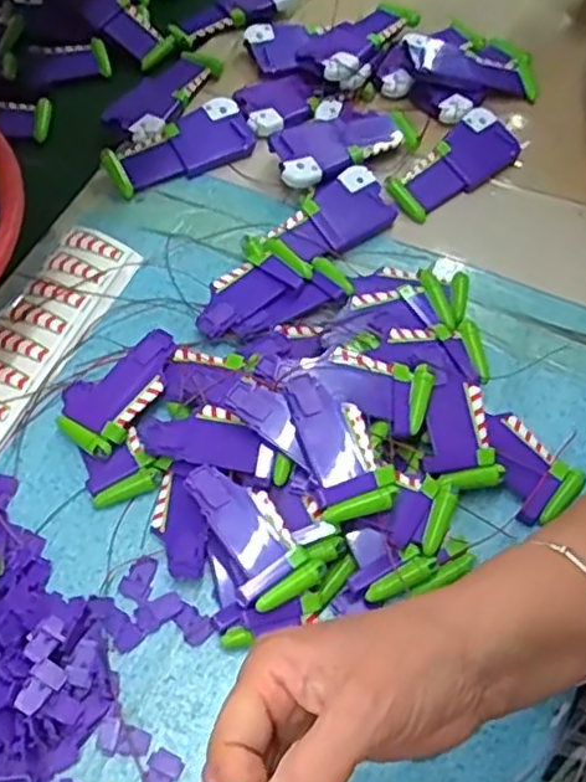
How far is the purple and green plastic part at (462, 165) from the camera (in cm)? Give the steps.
Opposite edges: (402, 213), (506, 125)
Real size ≈ 10.6 cm
Size in pixels = √((506 − 402)² + (213 − 125)²) = 136 px
Focal length ≈ 740 px
Distance = focal length × real size / size in pixels = 740 × 10.6 / 136 = 57.7 cm
